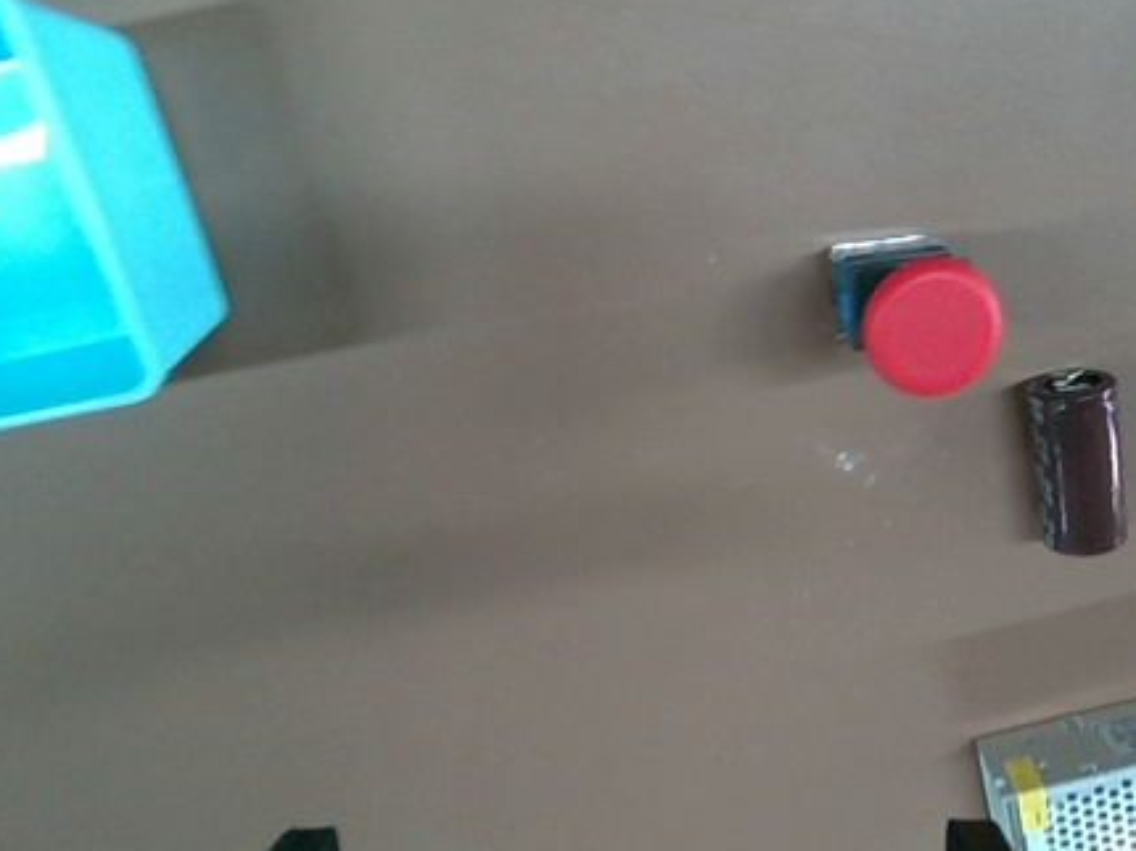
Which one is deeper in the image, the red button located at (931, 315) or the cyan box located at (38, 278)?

the cyan box

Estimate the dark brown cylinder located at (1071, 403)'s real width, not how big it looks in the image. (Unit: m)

0.03 meters

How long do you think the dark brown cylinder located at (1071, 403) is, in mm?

64 millimeters

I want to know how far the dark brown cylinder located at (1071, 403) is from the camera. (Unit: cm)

35 centimeters

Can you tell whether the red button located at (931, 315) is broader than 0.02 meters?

yep

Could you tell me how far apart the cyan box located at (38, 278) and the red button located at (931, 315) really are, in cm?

29 centimeters

